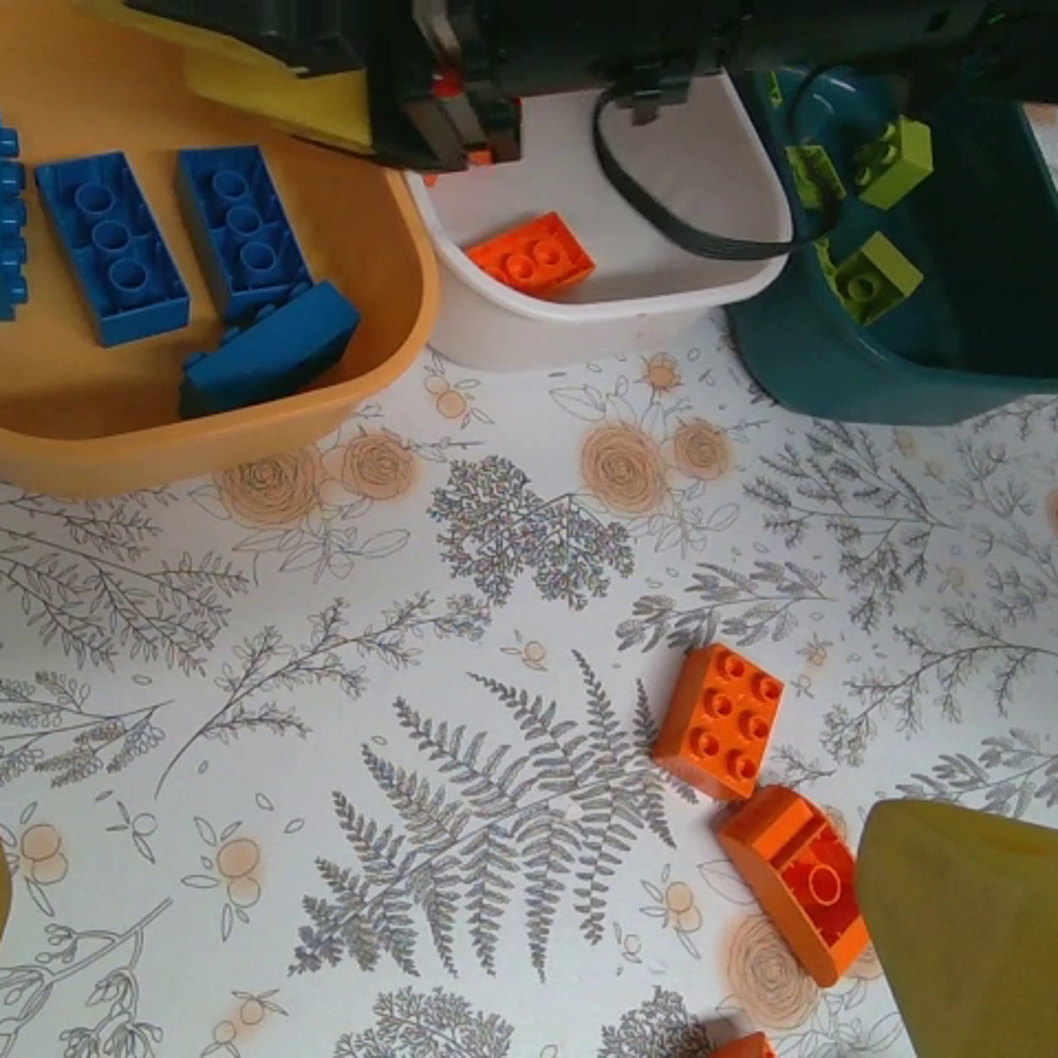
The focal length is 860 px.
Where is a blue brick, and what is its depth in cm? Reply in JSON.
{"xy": [115, 247], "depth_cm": 29.9}
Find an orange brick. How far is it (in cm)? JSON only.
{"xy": [724, 710], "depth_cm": 30.9}
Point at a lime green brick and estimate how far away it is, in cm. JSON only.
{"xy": [895, 164], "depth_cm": 43.6}
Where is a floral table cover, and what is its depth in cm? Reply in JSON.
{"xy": [298, 721], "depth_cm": 28.4}
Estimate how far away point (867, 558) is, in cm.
38.1
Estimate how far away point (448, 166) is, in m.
0.251
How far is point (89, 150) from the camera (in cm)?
32.8
